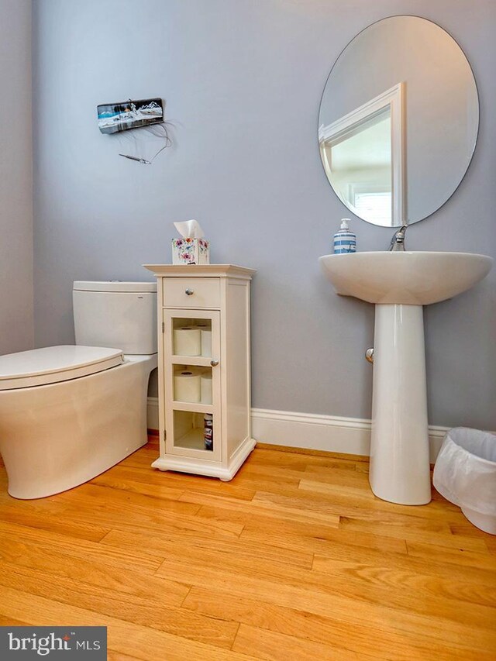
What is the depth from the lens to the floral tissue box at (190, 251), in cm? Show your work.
Edge pixels: (171, 251), (209, 251)
Actual size across the line of sight ≈ 14.9 cm
Size in pixels = 209 − 171 = 38 px
Focal length ≈ 370 px
Distance from the camera = focal length × actual size / size in pixels = 370 × 14.9 / 38 = 145.1 cm
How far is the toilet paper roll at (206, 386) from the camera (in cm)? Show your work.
Edge pixels: (206, 372), (206, 404)
Actual size across the line of sight ≈ 12.5 cm
Size in pixels = 404 − 372 = 32 px
Distance from the camera = focal length × actual size / size in pixels = 370 × 12.5 / 32 = 144.5 cm
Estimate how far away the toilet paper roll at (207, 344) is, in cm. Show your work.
Edge pixels: (206, 327), (206, 357)
Actual size across the line of sight ≈ 11.5 cm
Size in pixels = 357 − 327 = 30 px
Distance from the camera = focal length × actual size / size in pixels = 370 × 11.5 / 30 = 141.8 cm
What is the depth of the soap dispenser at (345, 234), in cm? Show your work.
Edge pixels: (345, 218), (344, 254)
Actual size across the line of sight ≈ 14.0 cm
Size in pixels = √((345 − 344)² + (254 − 218)²) = 36 px
Distance from the camera = focal length × actual size / size in pixels = 370 × 14.0 / 36 = 143.9 cm
